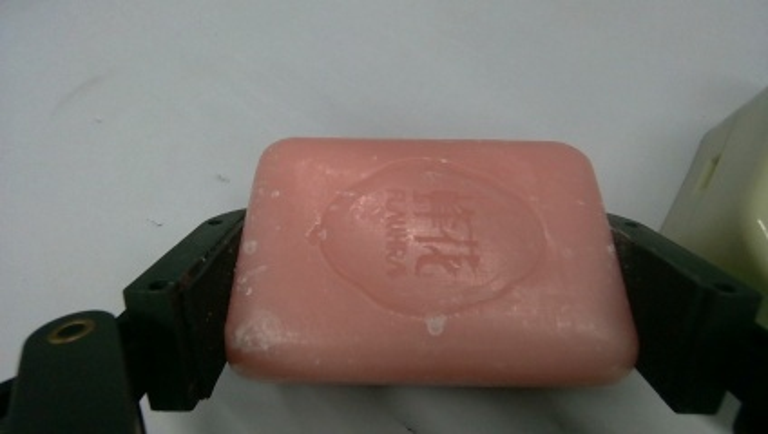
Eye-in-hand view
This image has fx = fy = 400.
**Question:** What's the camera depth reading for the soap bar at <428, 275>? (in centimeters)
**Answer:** 7.0 cm

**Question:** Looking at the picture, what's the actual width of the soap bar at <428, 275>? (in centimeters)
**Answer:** 4.7 cm

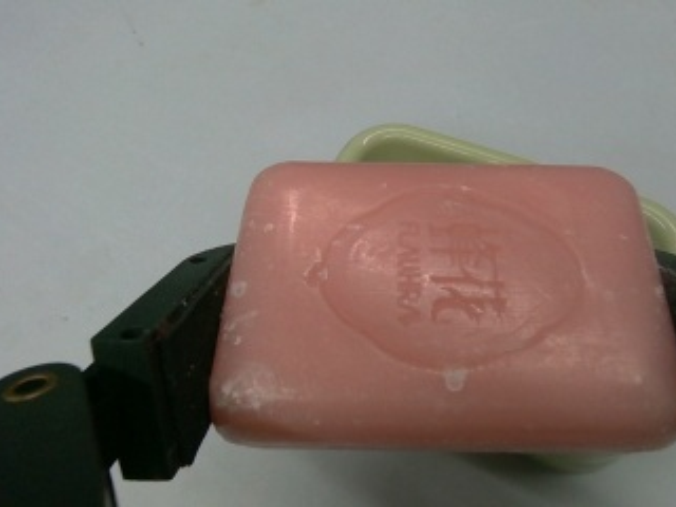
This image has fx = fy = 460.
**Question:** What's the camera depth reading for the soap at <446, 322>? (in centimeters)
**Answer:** 7.1 cm

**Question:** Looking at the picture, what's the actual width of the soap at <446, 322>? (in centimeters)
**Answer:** 4.9 cm

